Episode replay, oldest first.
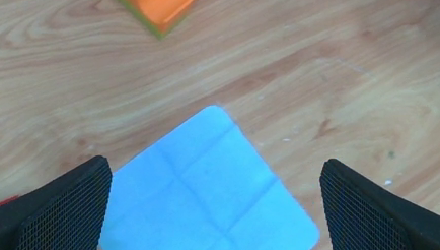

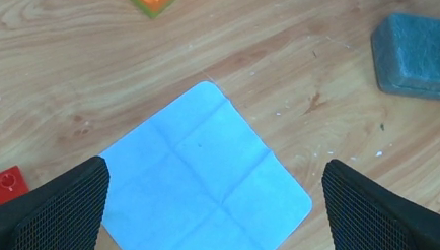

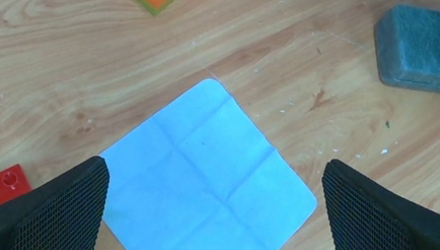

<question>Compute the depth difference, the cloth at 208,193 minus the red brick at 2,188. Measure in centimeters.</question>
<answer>7.1</answer>
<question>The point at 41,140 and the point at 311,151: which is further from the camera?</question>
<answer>point at 311,151</answer>
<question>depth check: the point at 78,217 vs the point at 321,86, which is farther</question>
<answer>point at 321,86</answer>
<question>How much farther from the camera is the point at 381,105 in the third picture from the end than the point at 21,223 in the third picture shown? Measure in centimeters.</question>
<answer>30.6</answer>
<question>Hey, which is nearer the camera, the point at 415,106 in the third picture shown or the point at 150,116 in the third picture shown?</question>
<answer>point at 150,116 in the third picture shown</answer>
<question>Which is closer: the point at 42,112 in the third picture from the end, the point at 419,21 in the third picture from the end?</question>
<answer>point at 42,112 in the third picture from the end</answer>
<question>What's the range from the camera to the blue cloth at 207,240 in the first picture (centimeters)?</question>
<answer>31.9</answer>
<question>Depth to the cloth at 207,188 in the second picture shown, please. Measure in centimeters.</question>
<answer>33.2</answer>
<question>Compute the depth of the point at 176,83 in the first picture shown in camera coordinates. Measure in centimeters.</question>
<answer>34.6</answer>
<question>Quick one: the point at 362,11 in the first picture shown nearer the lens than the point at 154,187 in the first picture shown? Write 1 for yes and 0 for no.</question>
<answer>0</answer>
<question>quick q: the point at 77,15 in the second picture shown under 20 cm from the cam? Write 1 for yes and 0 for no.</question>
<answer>0</answer>
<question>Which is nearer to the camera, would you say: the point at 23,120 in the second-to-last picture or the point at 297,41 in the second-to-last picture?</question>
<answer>point at 23,120 in the second-to-last picture</answer>
